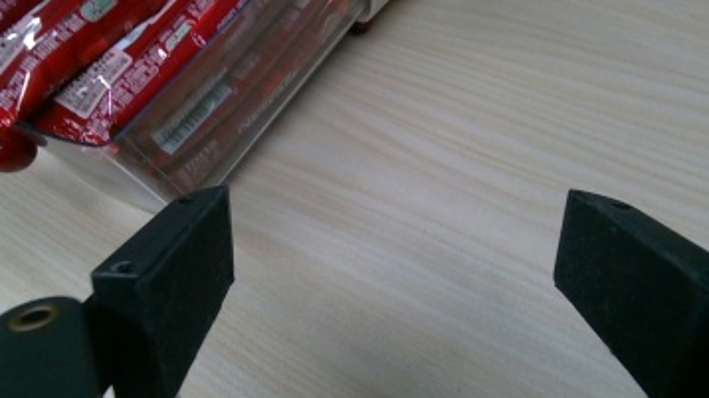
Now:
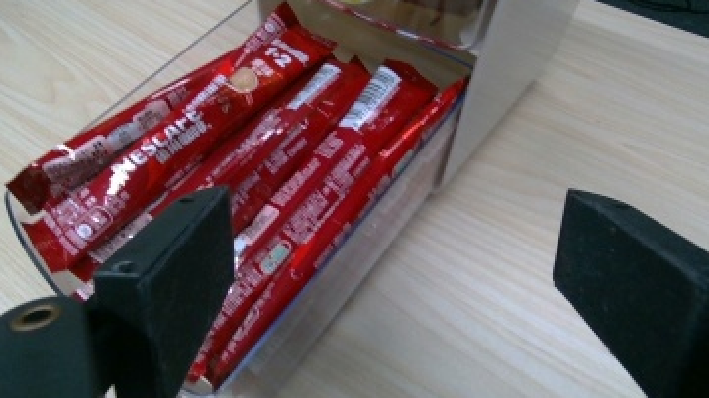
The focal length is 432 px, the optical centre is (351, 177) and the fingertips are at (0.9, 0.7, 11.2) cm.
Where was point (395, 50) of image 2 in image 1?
out of view
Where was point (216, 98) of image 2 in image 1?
out of view
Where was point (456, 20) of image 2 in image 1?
out of view
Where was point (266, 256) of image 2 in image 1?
[171, 35]
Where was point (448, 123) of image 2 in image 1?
out of view
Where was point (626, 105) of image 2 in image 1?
out of view
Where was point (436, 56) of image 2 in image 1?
out of view
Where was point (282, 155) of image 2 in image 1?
out of view
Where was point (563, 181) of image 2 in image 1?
[506, 15]
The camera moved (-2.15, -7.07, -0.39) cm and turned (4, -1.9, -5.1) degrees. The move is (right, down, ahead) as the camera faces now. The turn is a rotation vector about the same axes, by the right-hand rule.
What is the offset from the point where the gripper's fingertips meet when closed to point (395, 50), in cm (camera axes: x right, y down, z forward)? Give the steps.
Match in image 1: out of view, so can't triangulate
Estimated depth ~ 19.1 cm
Right of the camera = (x - centre x) * depth / focal length = (395 - 351) * 19.1 / 432 = 1.9 cm
Down from the camera = (y - centre y) * depth / focal length = (50 - 177) * 19.1 / 432 = -5.6 cm
Offset = (right, down, depth) - fingertips = (1.9, -5.6, 19.1) - (0.9, 0.7, 11.2) = (1.0, -6.3, 7.9) cm
Would the fingertips close on that exact spot? no
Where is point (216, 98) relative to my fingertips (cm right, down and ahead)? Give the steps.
Match in image 1: out of view, so can't triangulate
Estimated depth ~ 18.0 cm
Right of the camera = (x - centre x) * depth / focal length = (216 - 351) * 18.0 / 432 = -5.6 cm
Down from the camera = (y - centre y) * depth / focal length = (98 - 177) * 18.0 / 432 = -3.3 cm
Offset = (right, down, depth) - fingertips = (-5.6, -3.3, 18.0) - (0.9, 0.7, 11.2) = (-6.5, -4.0, 6.8) cm
Would the fingertips close on that exact spot? no
